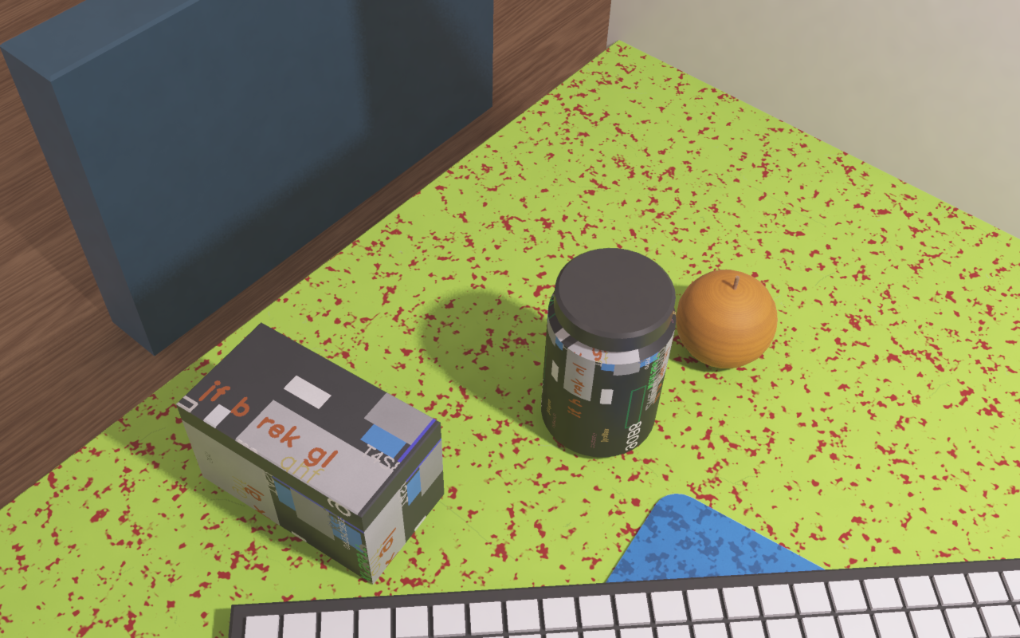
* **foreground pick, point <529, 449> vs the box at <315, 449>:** The box at <315, 449>.
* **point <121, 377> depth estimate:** 155.9 cm.
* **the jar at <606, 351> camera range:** 56.3 cm.
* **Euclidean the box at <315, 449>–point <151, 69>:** 89.9 cm.
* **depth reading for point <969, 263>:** 74.7 cm.
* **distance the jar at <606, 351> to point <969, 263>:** 32.9 cm.
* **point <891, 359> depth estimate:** 69.2 cm.
